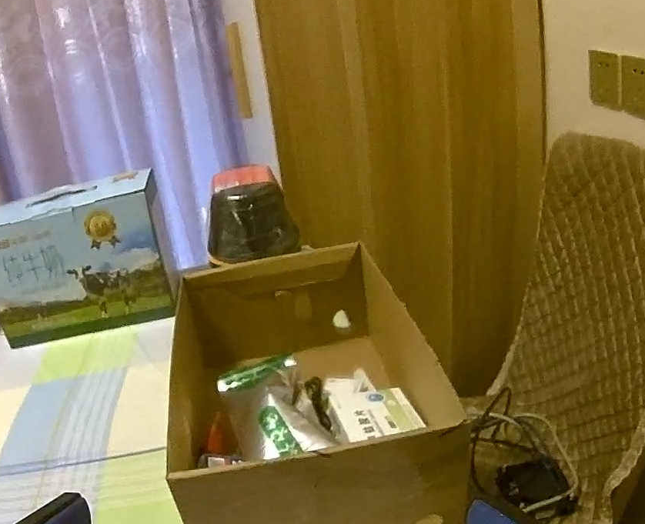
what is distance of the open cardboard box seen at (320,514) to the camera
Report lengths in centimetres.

Seen from the camera, the open cardboard box seen at (320,514) lies at a depth of 38.7 centimetres.

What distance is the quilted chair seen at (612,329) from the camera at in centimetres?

The quilted chair seen at (612,329) has a depth from the camera of 80.2 centimetres.

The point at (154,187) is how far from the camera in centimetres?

The z-distance from the camera to the point at (154,187) is 83.7 centimetres.

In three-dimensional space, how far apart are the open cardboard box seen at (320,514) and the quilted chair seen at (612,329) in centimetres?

Measured point to point, the open cardboard box seen at (320,514) and the quilted chair seen at (612,329) are 61.5 centimetres apart.

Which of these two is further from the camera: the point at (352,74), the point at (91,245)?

Of the point at (352,74) and the point at (91,245), the more distant from the viewpoint is the point at (352,74).

